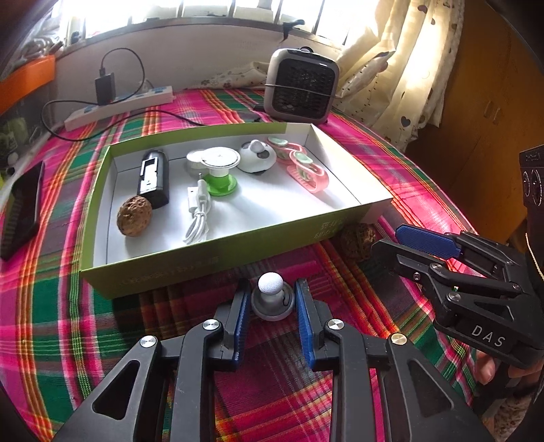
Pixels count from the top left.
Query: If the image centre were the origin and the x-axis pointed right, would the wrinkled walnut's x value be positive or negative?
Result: positive
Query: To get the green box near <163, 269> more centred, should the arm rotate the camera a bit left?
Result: yes
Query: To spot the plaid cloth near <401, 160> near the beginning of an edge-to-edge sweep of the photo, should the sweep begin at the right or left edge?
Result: right
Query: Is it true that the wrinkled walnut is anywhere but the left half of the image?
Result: yes
